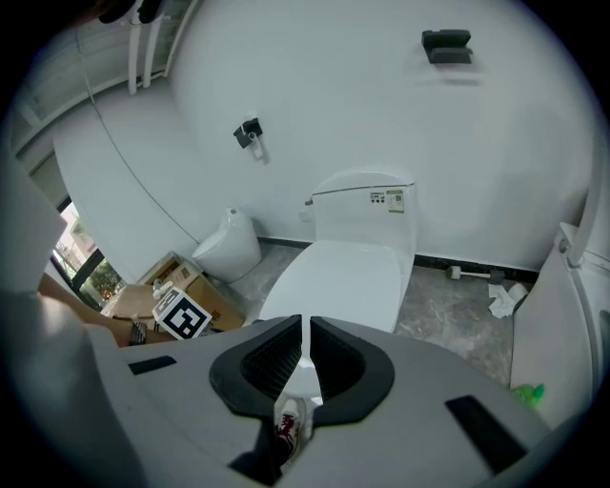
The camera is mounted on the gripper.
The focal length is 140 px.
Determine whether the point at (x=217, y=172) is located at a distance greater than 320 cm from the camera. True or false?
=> False.
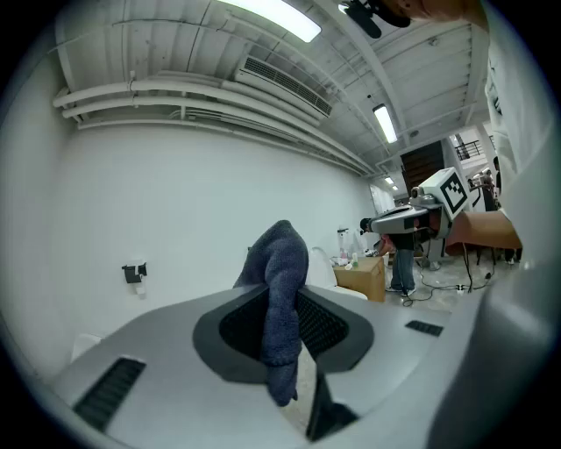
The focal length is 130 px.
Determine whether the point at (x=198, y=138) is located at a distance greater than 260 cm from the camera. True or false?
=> False.
